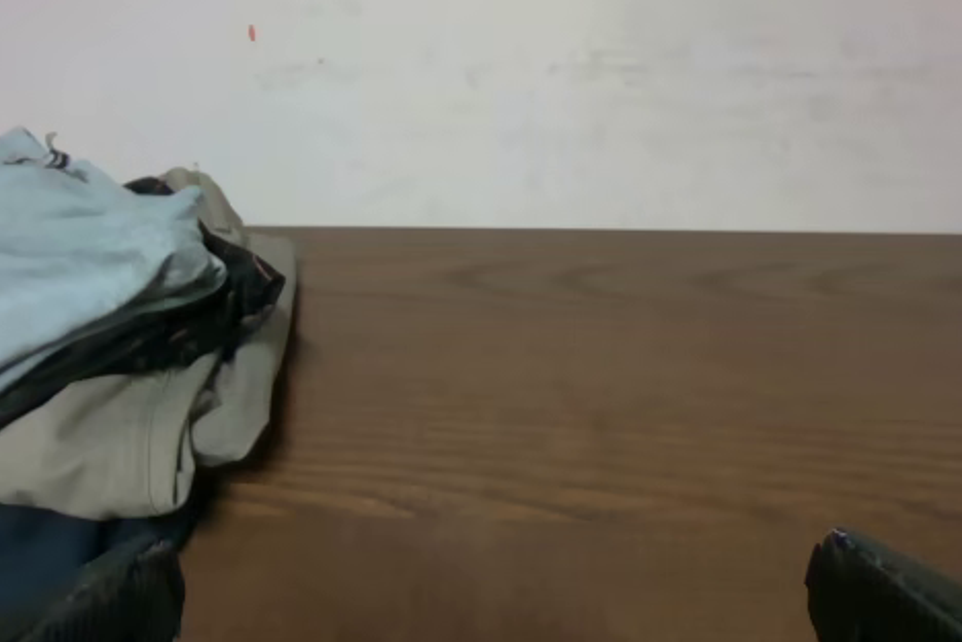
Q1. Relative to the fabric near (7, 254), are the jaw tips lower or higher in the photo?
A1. Lower

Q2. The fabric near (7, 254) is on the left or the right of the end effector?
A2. Left

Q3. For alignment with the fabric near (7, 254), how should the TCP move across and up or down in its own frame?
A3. 21.5 centimeters left; 2.5 centimeters down

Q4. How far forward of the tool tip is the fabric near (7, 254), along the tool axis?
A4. 20.3 centimeters

